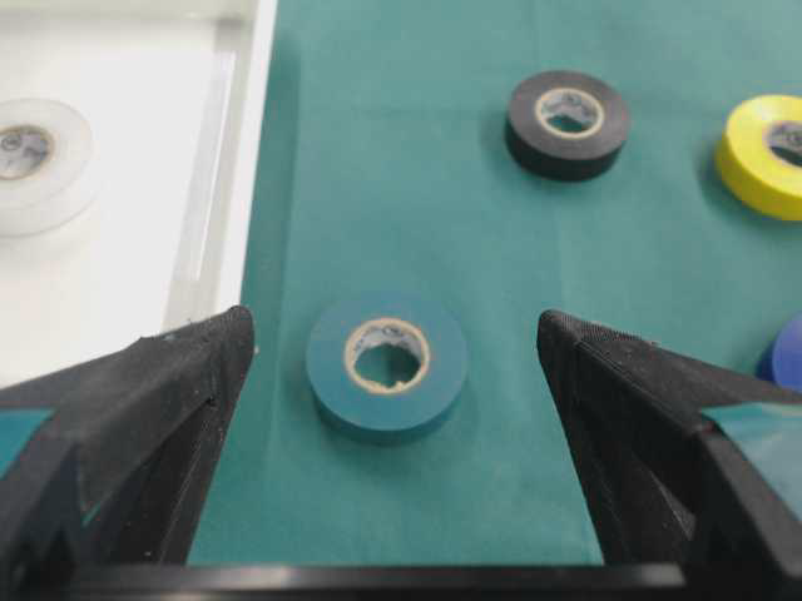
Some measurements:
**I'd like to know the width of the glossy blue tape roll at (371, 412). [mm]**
Roughly 70 millimeters

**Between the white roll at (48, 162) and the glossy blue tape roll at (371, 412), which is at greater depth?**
The white roll

